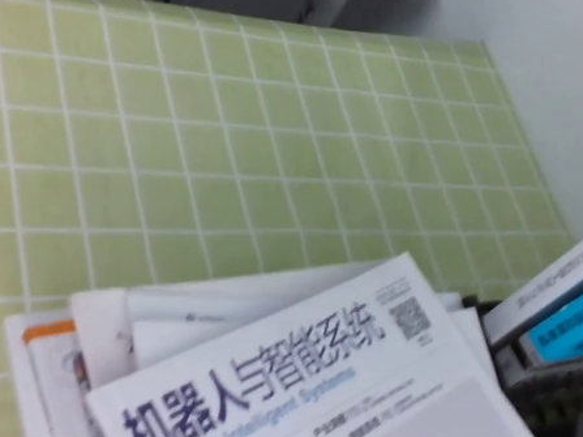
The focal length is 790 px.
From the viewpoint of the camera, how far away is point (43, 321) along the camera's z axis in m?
0.386

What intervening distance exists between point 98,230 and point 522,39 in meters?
0.449

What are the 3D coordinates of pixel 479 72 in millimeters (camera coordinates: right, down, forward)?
(180, -141, 760)

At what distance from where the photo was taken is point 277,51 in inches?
26.06

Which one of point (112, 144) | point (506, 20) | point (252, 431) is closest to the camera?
point (252, 431)

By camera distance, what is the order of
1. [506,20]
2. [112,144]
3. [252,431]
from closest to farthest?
[252,431], [112,144], [506,20]

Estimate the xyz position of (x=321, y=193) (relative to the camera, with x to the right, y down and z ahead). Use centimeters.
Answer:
(2.3, -1.9, 60.7)

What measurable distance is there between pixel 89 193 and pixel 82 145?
3.8 centimetres

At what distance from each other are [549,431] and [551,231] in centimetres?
21.3

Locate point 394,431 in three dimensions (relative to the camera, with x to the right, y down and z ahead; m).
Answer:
(0.052, 0.108, 0.396)

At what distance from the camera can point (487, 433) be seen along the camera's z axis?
41.6cm

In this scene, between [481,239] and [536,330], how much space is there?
8.17 inches

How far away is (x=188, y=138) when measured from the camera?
0.580m

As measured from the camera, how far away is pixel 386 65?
0.709 m

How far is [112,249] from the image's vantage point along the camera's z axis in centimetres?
51.0

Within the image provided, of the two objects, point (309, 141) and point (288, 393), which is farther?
point (309, 141)

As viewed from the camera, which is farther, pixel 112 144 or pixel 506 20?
pixel 506 20

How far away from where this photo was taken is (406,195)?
0.642 meters

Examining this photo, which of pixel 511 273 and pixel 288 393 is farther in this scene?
pixel 511 273

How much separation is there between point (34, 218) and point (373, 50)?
35.2cm

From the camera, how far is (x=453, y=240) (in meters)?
0.638

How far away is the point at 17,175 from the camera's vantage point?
50.9 centimetres

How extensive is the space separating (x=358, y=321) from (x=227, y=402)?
0.296 feet
